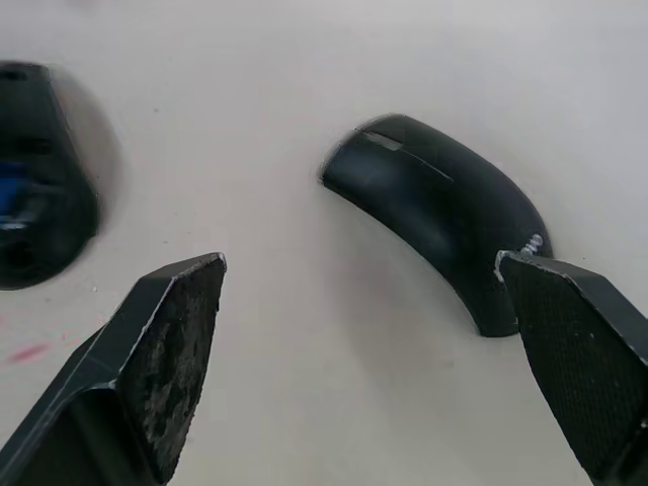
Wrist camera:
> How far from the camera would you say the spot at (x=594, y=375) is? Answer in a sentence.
In this image, the depth of the spot at (x=594, y=375) is roughly 2.5 inches.
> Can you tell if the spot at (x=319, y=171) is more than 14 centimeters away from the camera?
Yes
